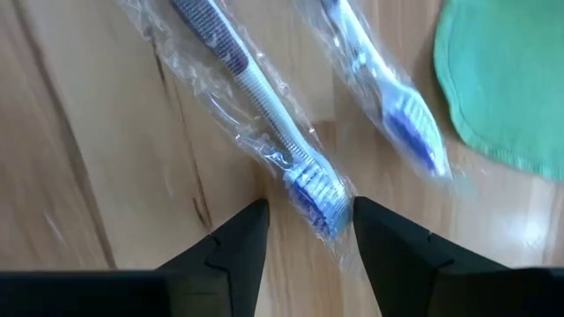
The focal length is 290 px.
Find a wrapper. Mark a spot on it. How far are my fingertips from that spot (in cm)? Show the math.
Where the fingertips would meet: pixel (315, 207), depth ≈ 10.9 cm
Wrapper: pixel (210, 54), depth ≈ 8.0 cm
Ahead = object depth − fingertip depth = 8.0 − 10.9 = -2.9 cm
Right of the fingertips ≈ -3.3 cm
Down from the fingertips ≈ -4.8 cm
Distance = √(ahead² + right² + down²) = √((-2.9)² + (-3.3)² + (-4.8)²) = 6.5 cm
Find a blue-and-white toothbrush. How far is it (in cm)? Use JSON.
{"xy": [406, 119], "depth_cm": 8.9}
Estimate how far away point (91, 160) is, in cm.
8.7
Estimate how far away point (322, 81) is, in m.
0.091
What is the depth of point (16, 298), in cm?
3.5
